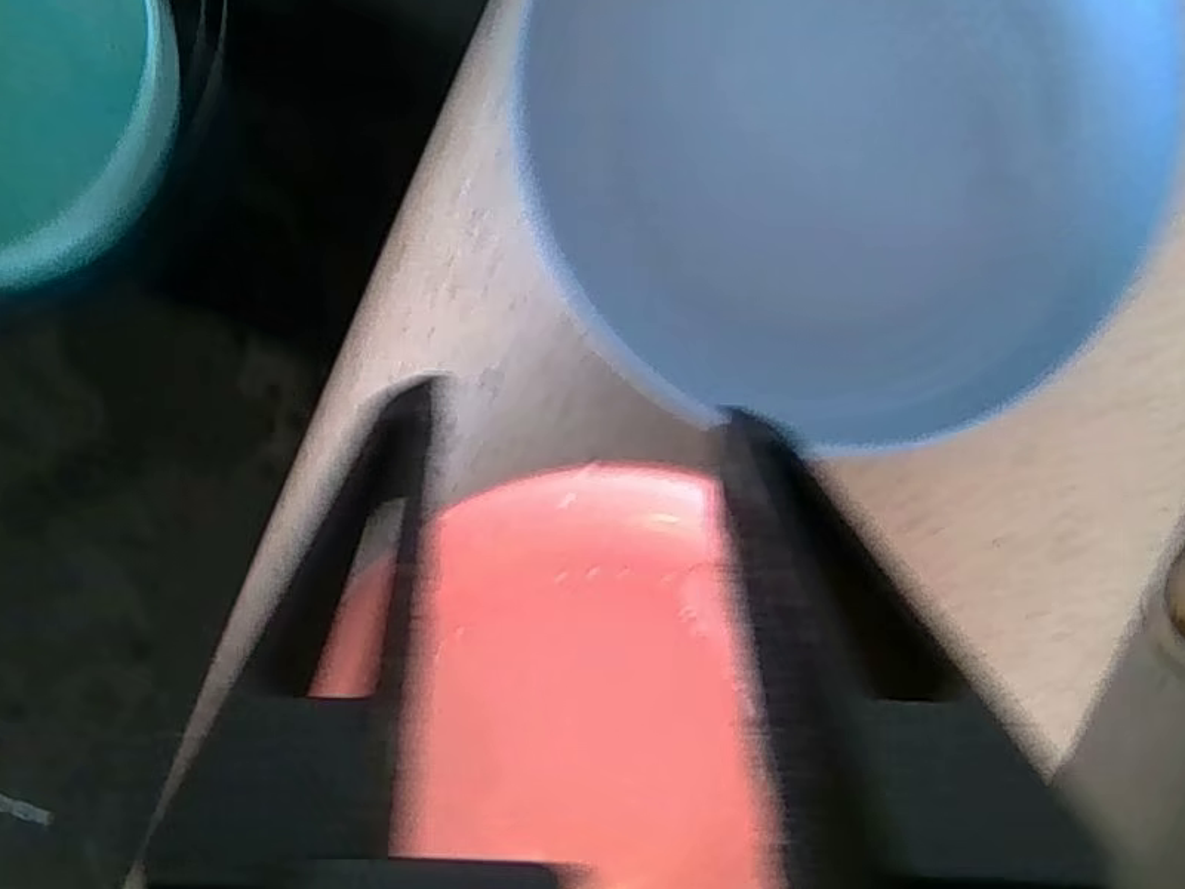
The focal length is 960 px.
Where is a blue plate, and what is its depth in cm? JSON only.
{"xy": [855, 163], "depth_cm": 29.3}
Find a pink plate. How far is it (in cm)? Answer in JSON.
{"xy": [573, 680], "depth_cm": 30.9}
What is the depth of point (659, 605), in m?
0.308
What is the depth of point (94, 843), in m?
0.292
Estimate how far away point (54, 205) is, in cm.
26.1
